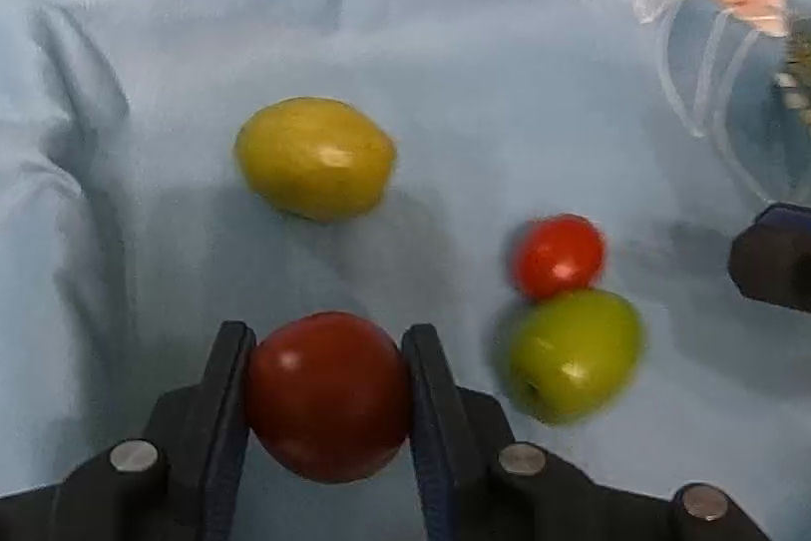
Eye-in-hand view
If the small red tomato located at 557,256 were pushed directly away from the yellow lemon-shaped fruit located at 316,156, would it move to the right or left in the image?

Right

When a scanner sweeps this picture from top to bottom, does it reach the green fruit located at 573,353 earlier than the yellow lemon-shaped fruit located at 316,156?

No

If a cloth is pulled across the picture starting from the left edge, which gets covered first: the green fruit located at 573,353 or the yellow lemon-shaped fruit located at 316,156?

The yellow lemon-shaped fruit

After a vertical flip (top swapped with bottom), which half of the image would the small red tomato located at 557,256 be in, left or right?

Right

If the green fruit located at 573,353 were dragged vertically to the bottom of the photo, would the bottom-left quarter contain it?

No

